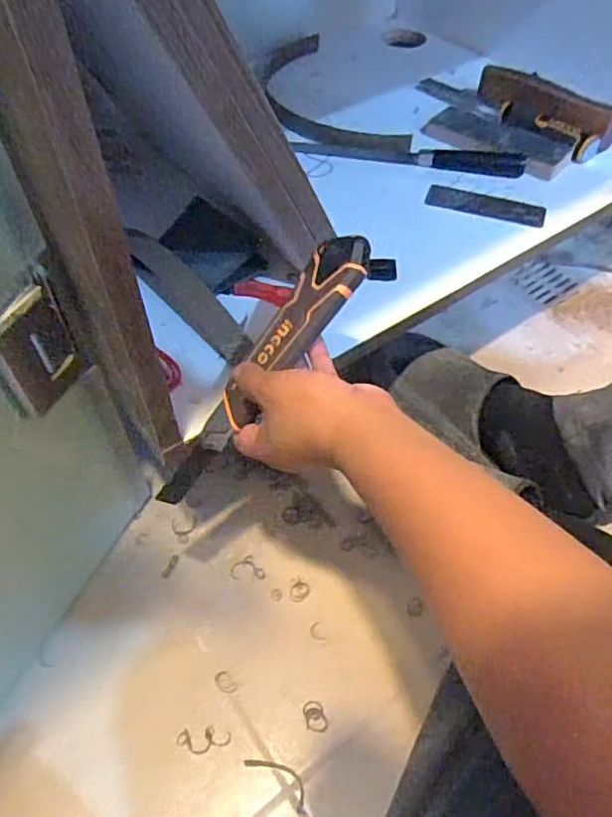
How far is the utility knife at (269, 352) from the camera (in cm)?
46.3
